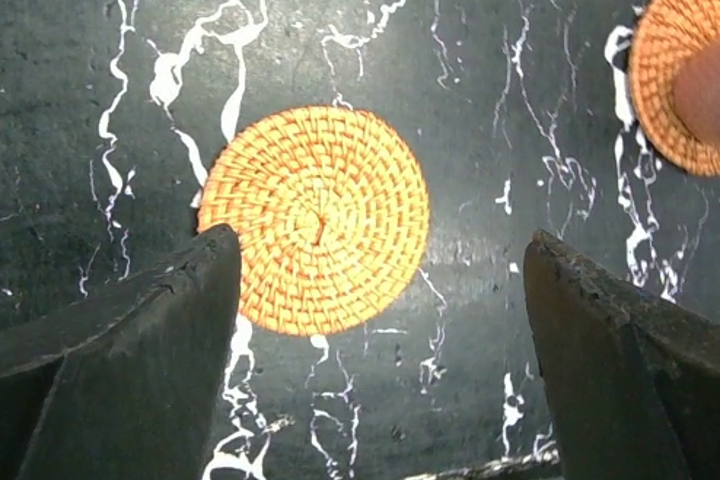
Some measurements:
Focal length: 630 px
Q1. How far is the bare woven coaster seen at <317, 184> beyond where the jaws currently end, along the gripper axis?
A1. 8.3 centimetres in the pointing direction.

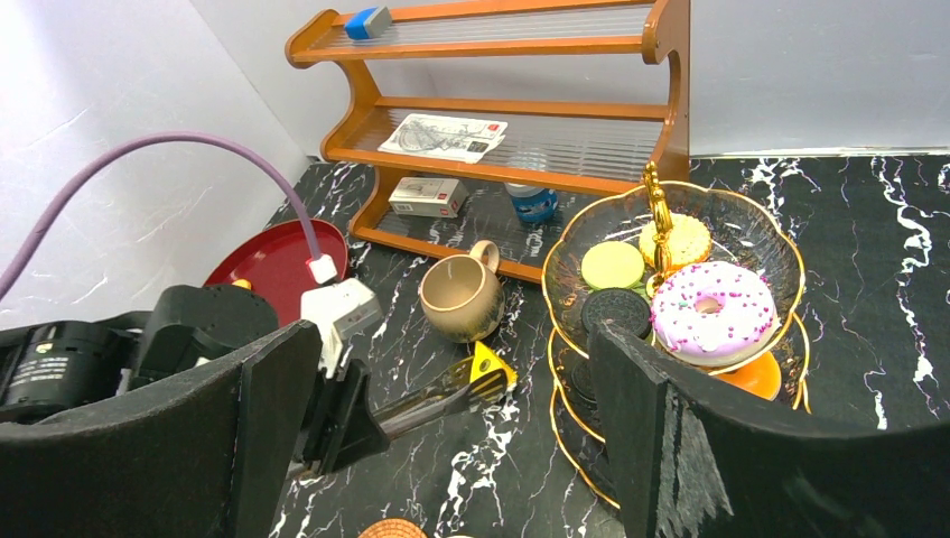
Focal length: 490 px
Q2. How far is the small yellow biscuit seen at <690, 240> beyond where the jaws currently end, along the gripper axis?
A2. 15.0 centimetres in the pointing direction.

